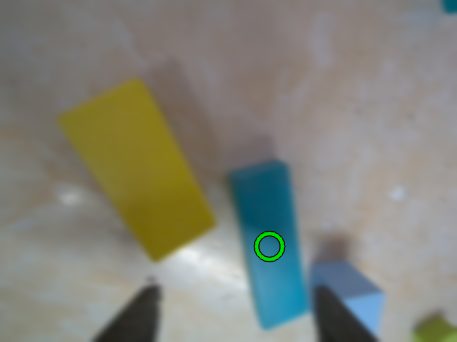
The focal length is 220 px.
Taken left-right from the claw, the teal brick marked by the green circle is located 0.02 meters to the right.
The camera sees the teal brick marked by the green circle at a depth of 0.11 meters.
